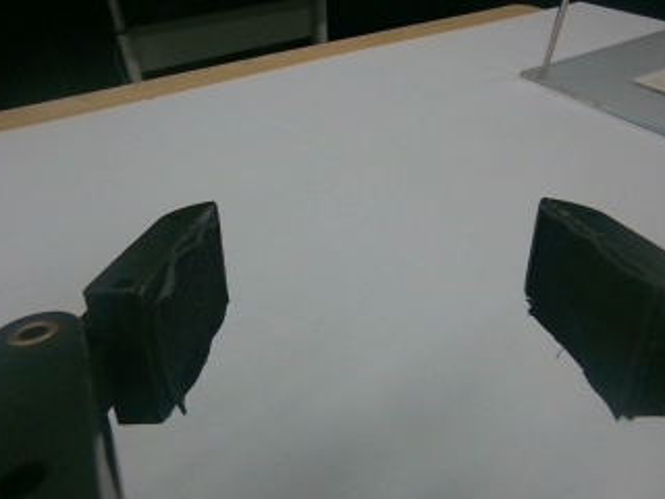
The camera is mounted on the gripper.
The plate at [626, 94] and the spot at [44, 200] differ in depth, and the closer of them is the spot at [44, 200].
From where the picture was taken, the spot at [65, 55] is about 1479 mm away.
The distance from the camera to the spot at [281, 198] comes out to 270 mm.
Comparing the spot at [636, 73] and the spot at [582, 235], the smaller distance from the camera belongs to the spot at [582, 235].
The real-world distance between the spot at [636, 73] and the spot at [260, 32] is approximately 1588 mm.
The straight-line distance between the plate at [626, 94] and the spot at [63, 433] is 460 mm.
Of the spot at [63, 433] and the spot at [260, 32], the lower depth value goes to the spot at [63, 433].
